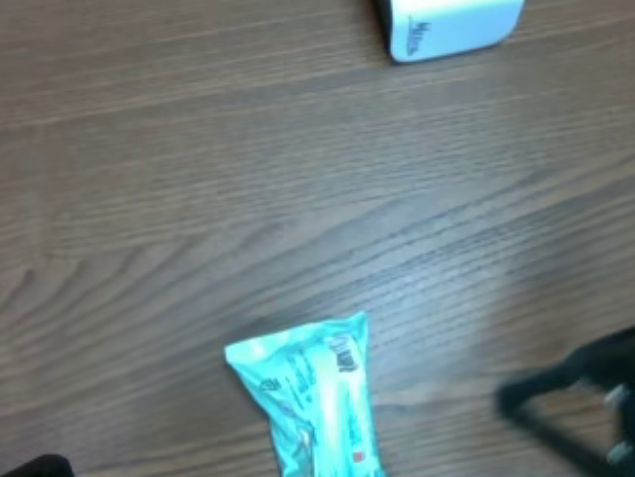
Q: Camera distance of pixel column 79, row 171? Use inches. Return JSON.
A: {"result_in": 17.3}
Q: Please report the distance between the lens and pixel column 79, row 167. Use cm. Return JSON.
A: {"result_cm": 44.0}
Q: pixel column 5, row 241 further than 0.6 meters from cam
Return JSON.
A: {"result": false}
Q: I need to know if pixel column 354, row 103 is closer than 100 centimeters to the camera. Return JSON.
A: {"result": true}
